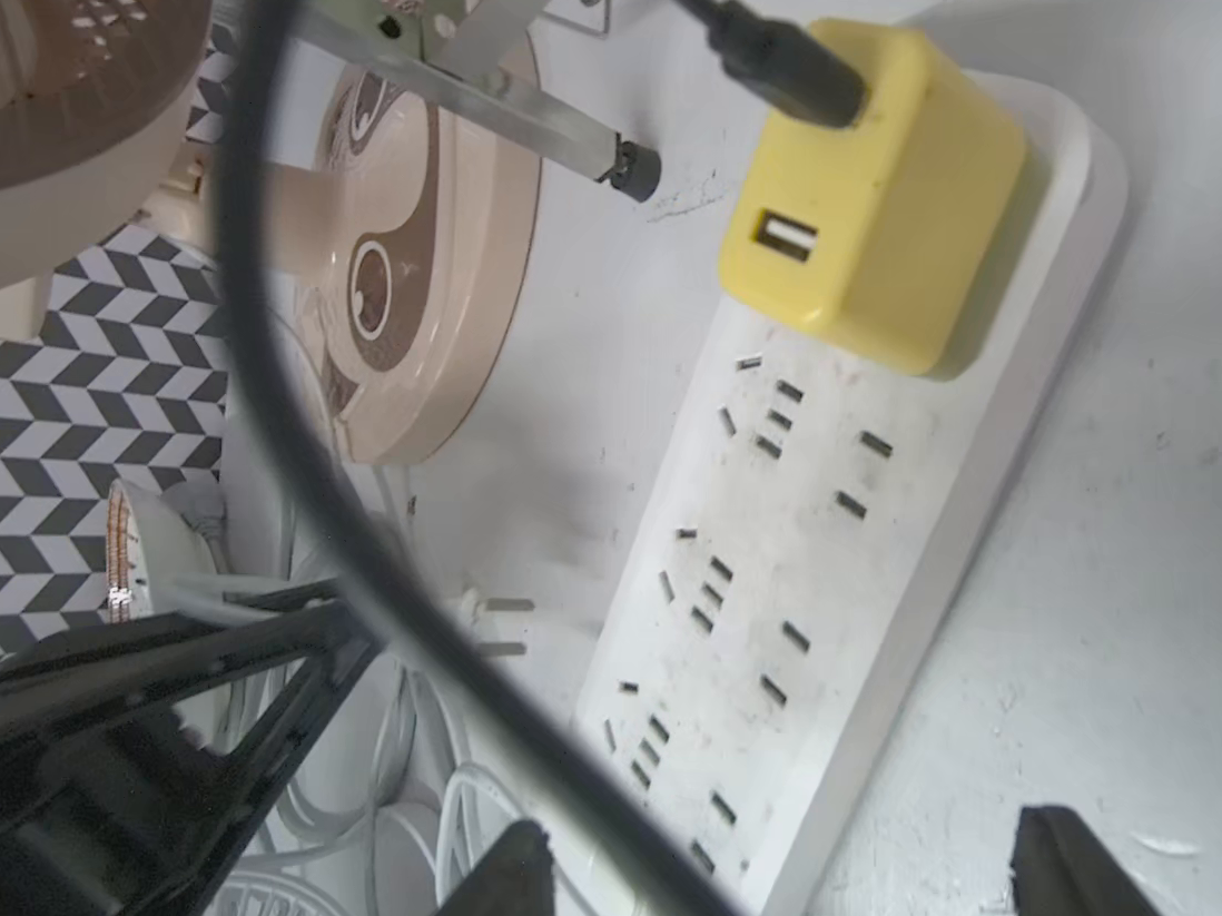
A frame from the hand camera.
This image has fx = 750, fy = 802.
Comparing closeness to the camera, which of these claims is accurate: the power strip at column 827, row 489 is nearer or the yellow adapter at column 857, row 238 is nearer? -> the yellow adapter is nearer
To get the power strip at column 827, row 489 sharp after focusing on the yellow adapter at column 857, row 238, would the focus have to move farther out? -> yes
